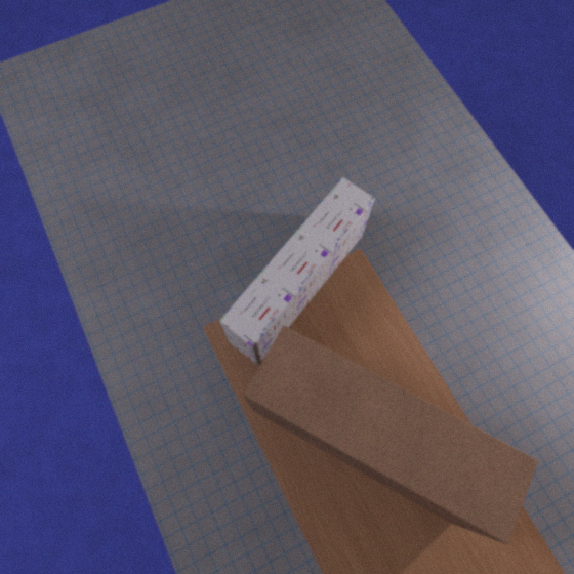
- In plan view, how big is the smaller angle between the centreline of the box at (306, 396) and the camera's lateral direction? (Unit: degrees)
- 29 degrees
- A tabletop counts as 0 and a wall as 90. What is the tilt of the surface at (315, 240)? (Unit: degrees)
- 0 degrees
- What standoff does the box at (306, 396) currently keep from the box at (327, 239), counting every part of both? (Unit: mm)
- 17 mm
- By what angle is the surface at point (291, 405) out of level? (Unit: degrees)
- 0 degrees
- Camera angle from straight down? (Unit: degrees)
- 19 degrees
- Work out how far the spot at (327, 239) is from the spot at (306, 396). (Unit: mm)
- 185 mm
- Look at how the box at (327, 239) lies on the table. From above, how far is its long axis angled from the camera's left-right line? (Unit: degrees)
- 52 degrees
